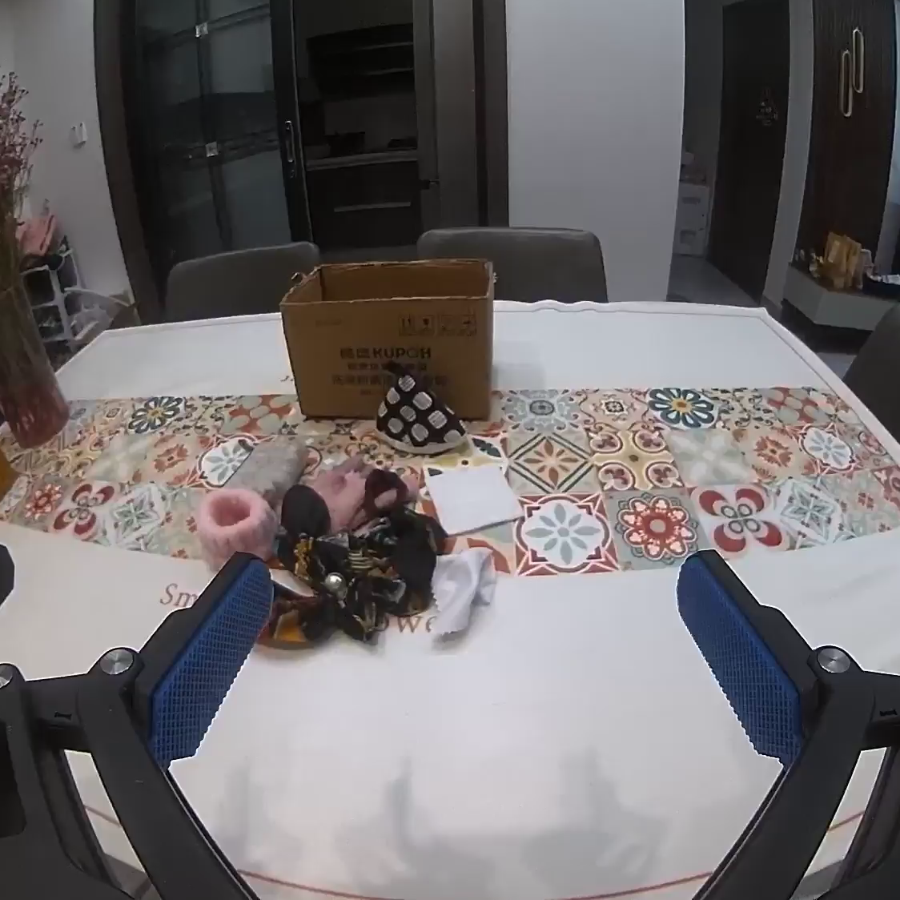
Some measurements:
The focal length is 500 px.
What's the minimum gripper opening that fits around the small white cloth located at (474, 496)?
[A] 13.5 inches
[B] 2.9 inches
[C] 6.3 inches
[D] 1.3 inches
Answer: B
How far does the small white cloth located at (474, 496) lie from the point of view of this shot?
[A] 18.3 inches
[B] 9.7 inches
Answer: A
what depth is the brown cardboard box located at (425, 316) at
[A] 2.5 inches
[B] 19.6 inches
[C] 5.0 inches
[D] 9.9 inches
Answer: B
